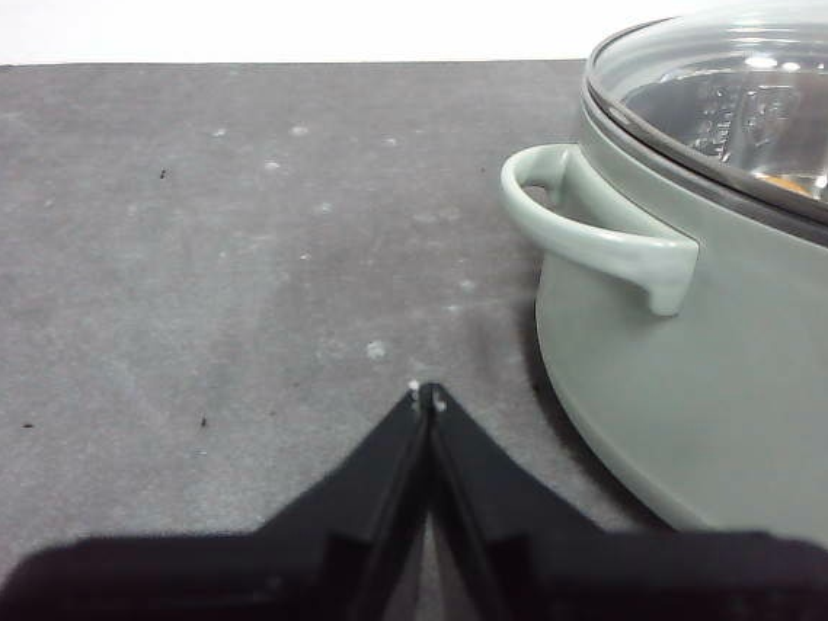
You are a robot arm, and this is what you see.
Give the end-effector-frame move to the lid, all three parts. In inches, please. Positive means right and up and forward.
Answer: +6.2, +1.6, +8.1
